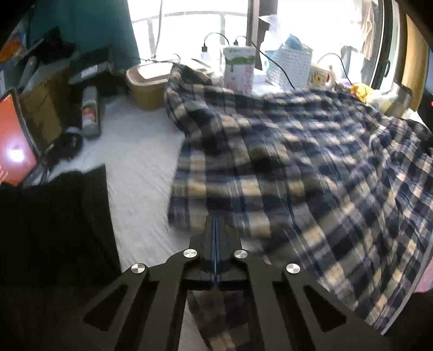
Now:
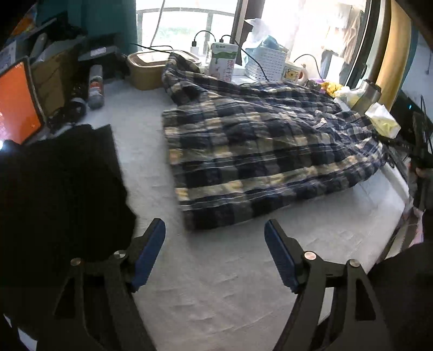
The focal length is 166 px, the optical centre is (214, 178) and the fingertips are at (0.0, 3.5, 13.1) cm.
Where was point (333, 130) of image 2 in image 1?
[382, 154]
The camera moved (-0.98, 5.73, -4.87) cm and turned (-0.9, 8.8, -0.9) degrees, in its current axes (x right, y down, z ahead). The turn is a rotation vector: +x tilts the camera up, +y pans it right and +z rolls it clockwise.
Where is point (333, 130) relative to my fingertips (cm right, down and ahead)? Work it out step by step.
Same point in image 1: (382, 154)
Lens distortion: too large to triangulate
Estimated depth ≈ 22.5 cm
Right of the camera ≈ 20.8 cm
Down from the camera ≈ -8.3 cm
Offset = (right, down, depth) - fingertips = (20.8, -8.3, 22.5) - (0.0, 3.5, 13.1) = (20.8, -11.8, 9.4) cm
Is that point where the fingertips would close? no
